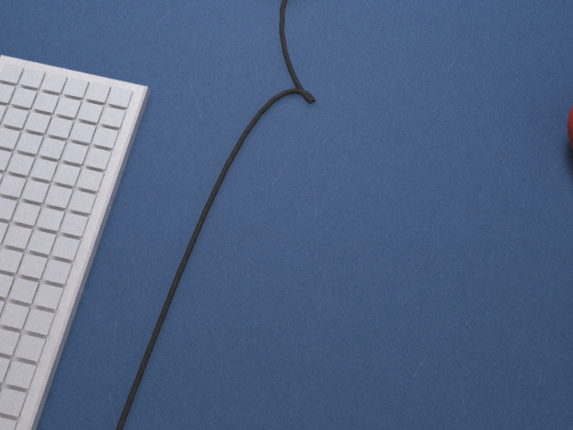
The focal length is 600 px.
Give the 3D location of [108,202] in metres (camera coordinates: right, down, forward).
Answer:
(-0.140, -0.010, 0.467)

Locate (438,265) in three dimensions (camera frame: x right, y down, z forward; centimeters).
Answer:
(12.0, 4.0, 47.5)

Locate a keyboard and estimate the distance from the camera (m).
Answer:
(10,247), 0.449 m

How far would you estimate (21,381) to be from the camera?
41.6 centimetres

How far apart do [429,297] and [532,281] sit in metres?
0.084

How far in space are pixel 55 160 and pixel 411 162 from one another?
0.954 feet

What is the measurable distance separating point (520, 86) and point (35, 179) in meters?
0.419

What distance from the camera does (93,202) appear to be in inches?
18.17

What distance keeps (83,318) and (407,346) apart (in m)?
0.245

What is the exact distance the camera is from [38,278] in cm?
44.0

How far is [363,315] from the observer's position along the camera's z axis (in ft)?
1.506

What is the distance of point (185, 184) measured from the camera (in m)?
0.488

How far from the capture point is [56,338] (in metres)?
0.429

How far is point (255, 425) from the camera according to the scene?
16.90 inches

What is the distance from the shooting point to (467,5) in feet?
1.833
